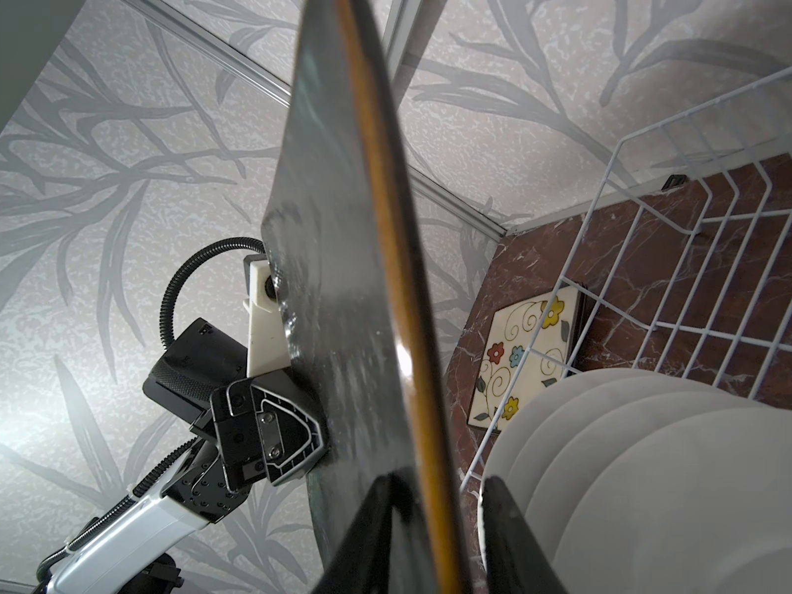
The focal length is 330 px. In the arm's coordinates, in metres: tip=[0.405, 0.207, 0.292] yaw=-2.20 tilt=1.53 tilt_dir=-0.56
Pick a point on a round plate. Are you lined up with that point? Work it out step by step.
Round plate: pixel (738, 487)
Going straight down, the gripper lands: right of the picture
Offset right in the picture ~ 0.031 m, after correcting for the viewing angle (in raw pixels, the point is left of the landing spot)
Offset up in the picture ~ 0.026 m
Picture right, in the arm's axes = (cos(yaw), sin(yaw)) = (cos(-2.20), sin(-2.20)) = (-0.589, -0.808)
Picture up, in the arm's axes = (-sin(yaw), cos(yaw)) = (0.808, -0.589)
Move = offset right * picture right + offset up * picture up = 0.031 * (-0.589, -0.808) + 0.026 * (0.808, -0.589) = (0.003, -0.040) m
New position = tip + move = (0.405, 0.207) + (0.003, -0.040) = (0.408, 0.167) m
Distance to move = sqrt(0.003**2 + (-0.040)**2) = 0.040 m
Lined up (within 0.02 m)? 0.040 >= 0.02, so no
